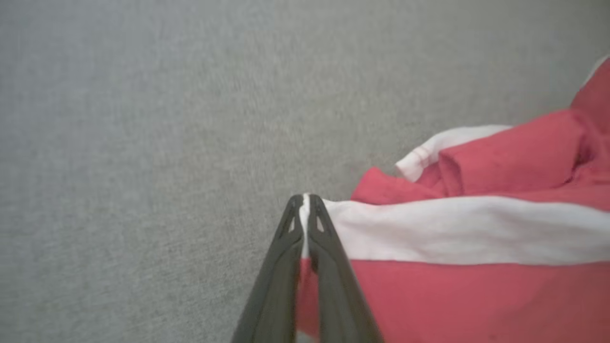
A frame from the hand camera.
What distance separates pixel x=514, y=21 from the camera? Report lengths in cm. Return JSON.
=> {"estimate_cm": 19.0}
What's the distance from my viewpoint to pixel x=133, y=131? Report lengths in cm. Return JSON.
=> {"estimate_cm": 12.1}
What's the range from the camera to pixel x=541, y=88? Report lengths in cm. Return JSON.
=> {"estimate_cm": 16.5}
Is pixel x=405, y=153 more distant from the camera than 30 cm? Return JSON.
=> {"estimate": false}
